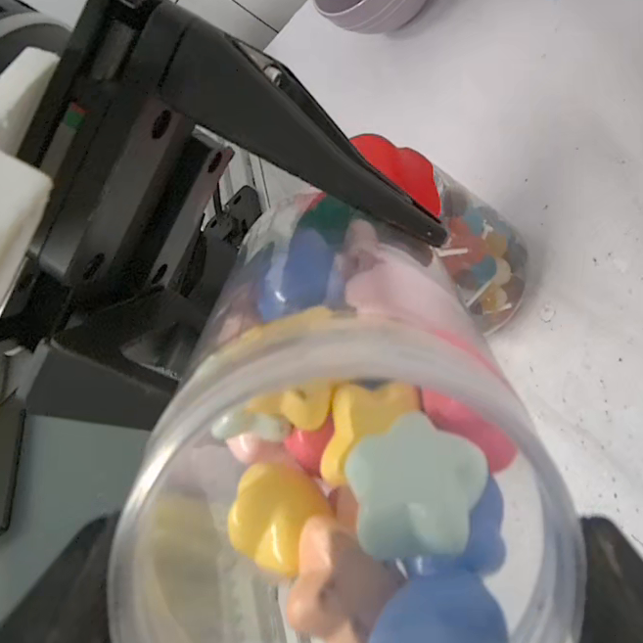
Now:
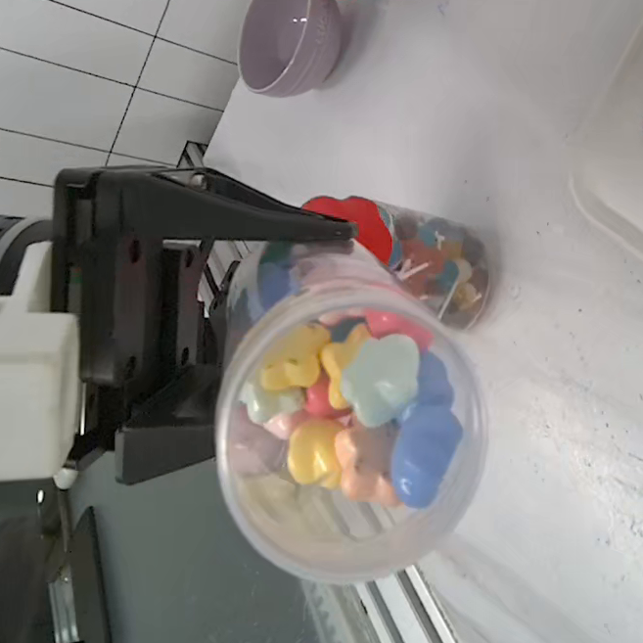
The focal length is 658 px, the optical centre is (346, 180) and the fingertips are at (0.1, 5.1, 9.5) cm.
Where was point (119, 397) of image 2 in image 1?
[62, 296]
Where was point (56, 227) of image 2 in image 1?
[74, 41]
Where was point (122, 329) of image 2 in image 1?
[104, 215]
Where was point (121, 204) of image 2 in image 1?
[173, 54]
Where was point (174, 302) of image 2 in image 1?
[177, 204]
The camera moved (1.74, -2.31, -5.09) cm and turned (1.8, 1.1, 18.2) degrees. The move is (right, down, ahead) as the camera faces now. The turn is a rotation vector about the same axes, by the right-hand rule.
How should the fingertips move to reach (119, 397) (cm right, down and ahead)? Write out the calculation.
Same point in image 1: (62, 296)
Lens distortion: small, but non-square pixels can throw off triangulation
Depth ≈ 23.7 cm
Right of the camera ≈ -8.2 cm
Down from the camera ≈ 7.3 cm
From the fingertips = (right, down, depth) − fingertips = (-8.2, 7.3, 23.7) − (0.1, 5.1, 9.5) = (-8.3, 2.2, 14.2) cm
Between the fingers? no
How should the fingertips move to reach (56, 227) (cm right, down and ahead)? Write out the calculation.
Same point in image 1: (74, 41)
Lens distortion: small, but non-square pixels can throw off triangulation
Depth ≈ 22.7 cm
Right of the camera = (x − centre x) × depth ÷ focal length = (56 − 346) × 22.7 ÷ 658 = -10.0 cm
Down from the camera = (y − centre y) × depth ÷ focal length = (227 − 180) × 22.7 ÷ 658 = 1.6 cm
From the fingertips = (right, down, depth) − fingertips = (-10.0, 1.6, 22.7) − (0.1, 5.1, 9.5) = (-10.1, -3.5, 13.2) cm
Between the fingers? no
